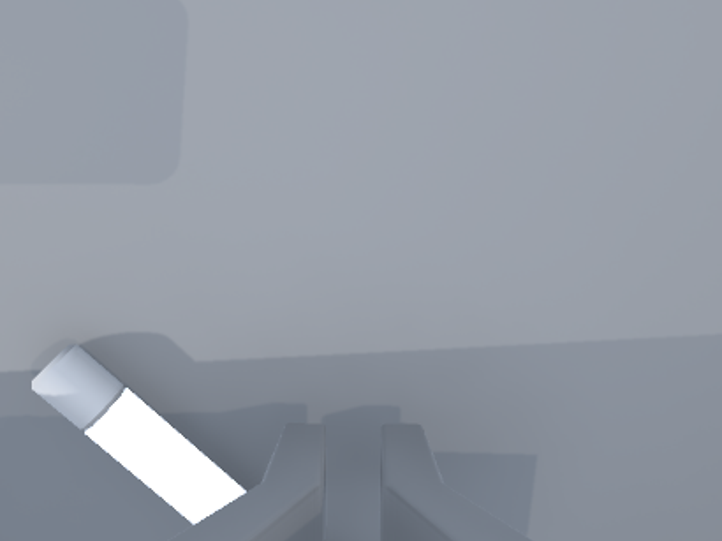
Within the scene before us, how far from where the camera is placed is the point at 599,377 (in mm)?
139

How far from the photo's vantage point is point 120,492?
15.3 centimetres

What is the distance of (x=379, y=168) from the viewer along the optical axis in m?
0.127

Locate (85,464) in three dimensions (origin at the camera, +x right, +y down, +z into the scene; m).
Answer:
(-0.061, 0.043, 0.151)

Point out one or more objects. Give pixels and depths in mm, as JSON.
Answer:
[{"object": "marker", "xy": [210, 490], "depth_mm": 140}]

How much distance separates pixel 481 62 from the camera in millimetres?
120

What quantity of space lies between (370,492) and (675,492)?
6.6cm

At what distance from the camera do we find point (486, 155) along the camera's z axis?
0.410 feet

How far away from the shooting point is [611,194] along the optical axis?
0.415 feet

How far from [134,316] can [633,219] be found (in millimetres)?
100

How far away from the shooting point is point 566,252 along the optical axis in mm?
130

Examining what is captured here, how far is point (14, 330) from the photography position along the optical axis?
141 mm

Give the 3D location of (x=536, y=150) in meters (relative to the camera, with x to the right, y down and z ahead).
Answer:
(0.032, -0.022, 0.124)
